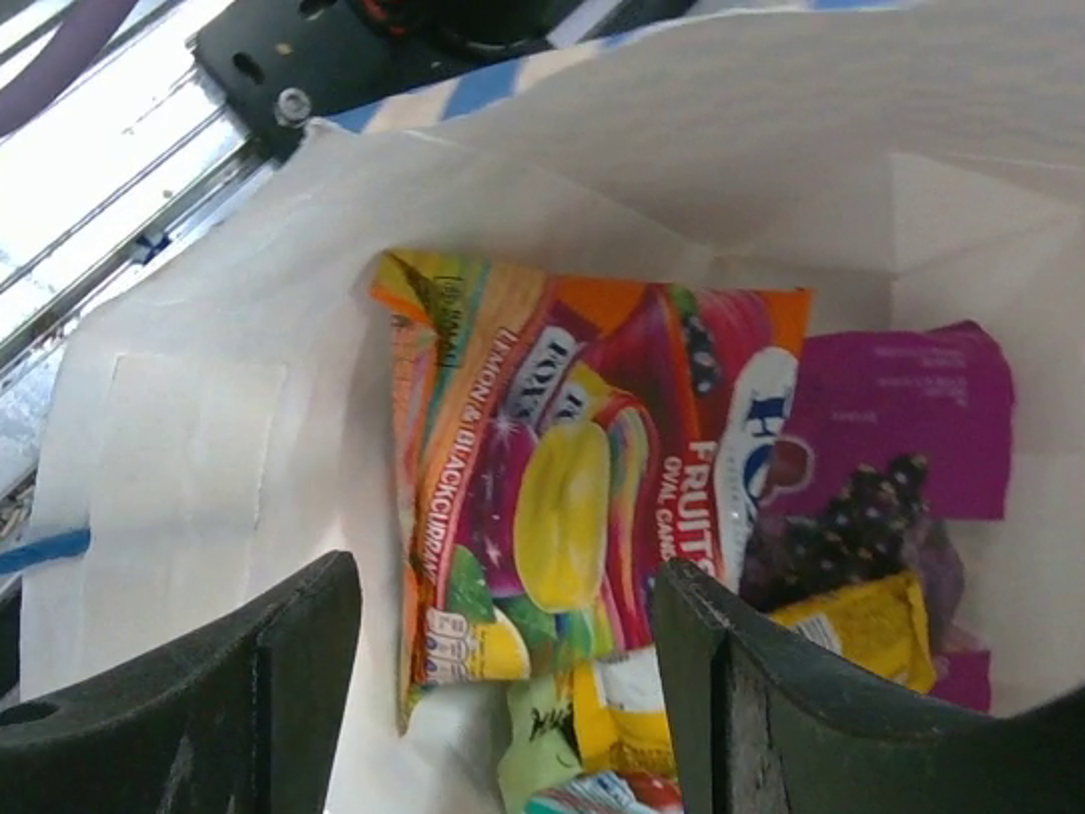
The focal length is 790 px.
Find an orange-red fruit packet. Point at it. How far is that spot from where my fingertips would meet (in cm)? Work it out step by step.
Where the fingertips would meet: at (520, 564), depth ~ 14.9 cm
Orange-red fruit packet: at (572, 472), depth ~ 21.6 cm
Forward = object depth - fingertip depth = 21.6 - 14.9 = 6.7 cm
Right of the fingertips ~ 1.3 cm
Down from the fingertips ~ -1.8 cm
Straight-line distance = sqrt(forward**2 + right**2 + down**2) = sqrt(6.7**2 + 1.3**2 + (-1.8)**2) = 7.1 cm
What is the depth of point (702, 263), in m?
0.327
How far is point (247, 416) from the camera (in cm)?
16.8
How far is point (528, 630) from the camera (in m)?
0.213
